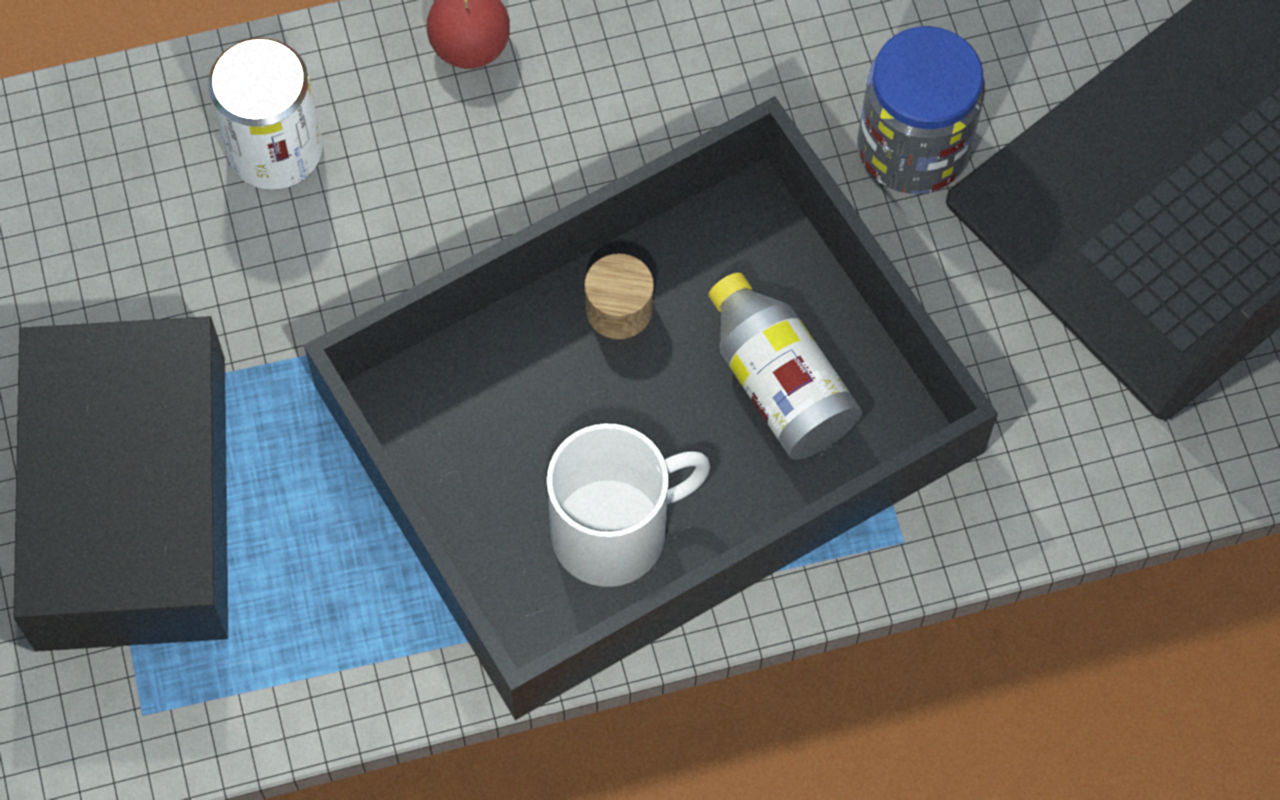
Range to the box at 121,484 in feet?
About 6.3 feet.
The spot at pixel 409,33 from the box at 121,484, distance in feet?
~1.5 feet
Find the distance between the jar at 921,110 and the camera. Report lengths in feet.
I'd say 6.5 feet.
What is the Euclidean distance between the jar at 921,110 and the bottle at 782,369 in feet?
My estimate is 0.7 feet.
